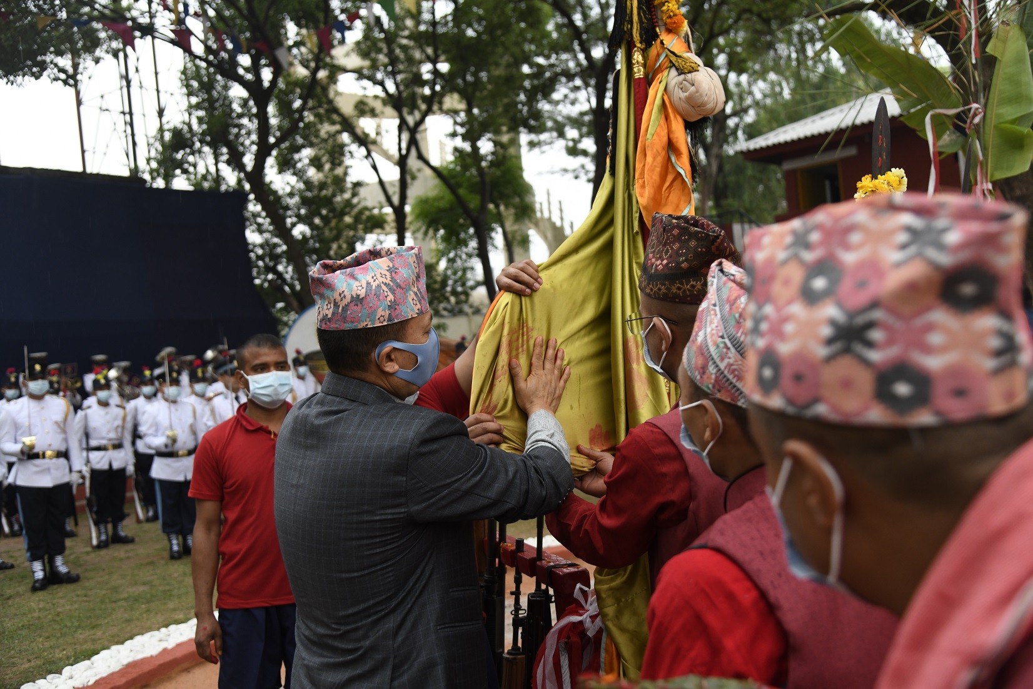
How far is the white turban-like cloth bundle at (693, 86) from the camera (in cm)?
310.4
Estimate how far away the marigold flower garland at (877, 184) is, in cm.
311.5
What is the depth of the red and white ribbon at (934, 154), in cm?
346.7
